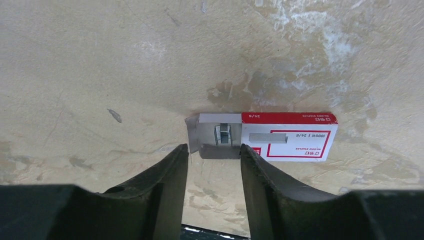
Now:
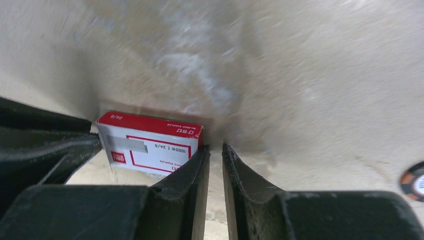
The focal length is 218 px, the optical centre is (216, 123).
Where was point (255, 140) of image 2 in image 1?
[361, 93]
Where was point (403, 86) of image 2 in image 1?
out of view
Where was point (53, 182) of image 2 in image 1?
moved
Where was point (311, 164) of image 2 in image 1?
[410, 110]
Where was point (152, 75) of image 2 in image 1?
[275, 38]
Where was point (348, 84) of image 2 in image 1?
out of view
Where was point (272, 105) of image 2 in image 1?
[387, 54]
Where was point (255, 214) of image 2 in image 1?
on the gripper
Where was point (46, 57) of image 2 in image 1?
[161, 33]
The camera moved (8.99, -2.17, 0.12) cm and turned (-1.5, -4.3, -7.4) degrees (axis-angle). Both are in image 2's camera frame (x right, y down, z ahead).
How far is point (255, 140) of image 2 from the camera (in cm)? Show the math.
Match in image 1: (361, 93)
Lens distortion: small
With the camera's turn undone = (361, 93) rotated by (1.5, 4.3, 7.4) degrees = (390, 107)
Shift in x = 390 − 255 = 135 px
Pixels from centre = 390 − 216 = 174 px
Depth = (focal length × move right − pixels from centre × move ahead) / shift = (218 × 8.99 − 174 × 0.12) / 135 = (1959.82 − 20.88) / 135 = 1938.94 / 135 = 14.4 cm
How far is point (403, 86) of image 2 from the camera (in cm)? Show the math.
Match in image 1: out of view, so can't triangulate
Depth by eye ≈ 10.4 cm
